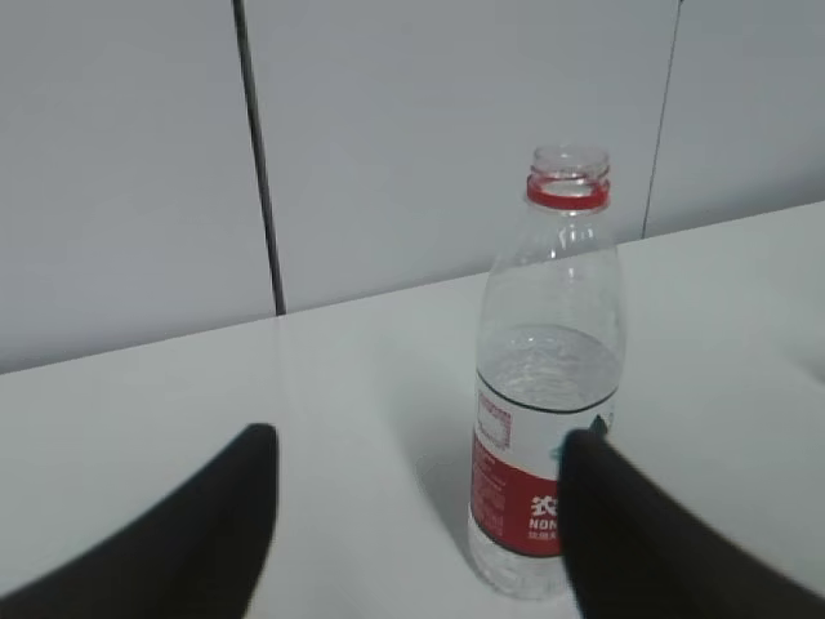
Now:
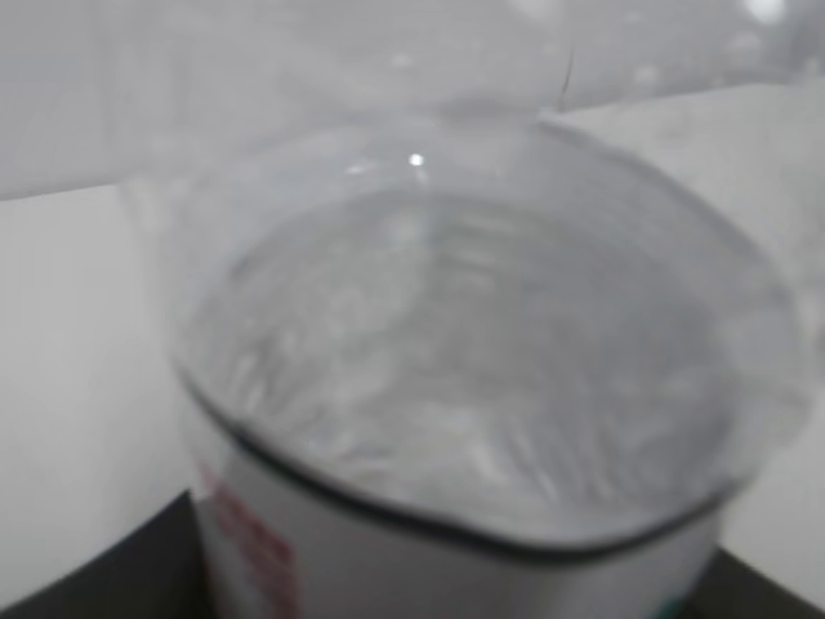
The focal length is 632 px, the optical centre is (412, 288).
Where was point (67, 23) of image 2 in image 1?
[346, 215]
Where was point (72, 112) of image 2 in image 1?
[344, 258]
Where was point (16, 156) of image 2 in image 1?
[315, 282]
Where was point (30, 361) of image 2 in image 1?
[349, 391]
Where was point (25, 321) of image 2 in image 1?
[340, 372]
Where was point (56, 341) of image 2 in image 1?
[357, 382]
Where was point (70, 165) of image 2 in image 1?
[339, 285]
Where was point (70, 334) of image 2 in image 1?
[362, 379]
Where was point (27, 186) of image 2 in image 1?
[318, 297]
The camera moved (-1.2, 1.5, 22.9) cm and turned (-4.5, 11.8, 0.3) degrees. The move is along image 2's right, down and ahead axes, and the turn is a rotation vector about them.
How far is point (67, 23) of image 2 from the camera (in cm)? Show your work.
Match in image 1: (346, 215)
Lens distortion: small
Without the rotation = (346, 215) rotated by (4.5, -11.8, -0.3) degrees = (207, 160)
Disparity in x = 207 - 67 = 140 px
Pixels from centre = 207 - 412 = -205 px
Depth = (focal length * move right - pixels from centre * move ahead) / disparity = (632 * (-1.2) - (-205) * 22.9) / 140 = (-758.4 - (-4694.5)) / 140 = 3936.1 / 140 = 28.1 cm
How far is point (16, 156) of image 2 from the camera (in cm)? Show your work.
Match in image 1: (315, 282)
Lens distortion: small
Without the rotation = (315, 282) rotated by (4.5, -11.8, -0.3) degrees = (174, 231)
Disparity in x = 174 - 16 = 158 px
Pixels from centre = 174 - 412 = -238 px
Depth = (focal length * move right - pixels from centre * move ahead) / disparity = (632 * (-1.2) - (-238) * 22.9) / 158 = (-758.4 - (-5450.2)) / 158 = 4691.8 / 158 = 29.7 cm
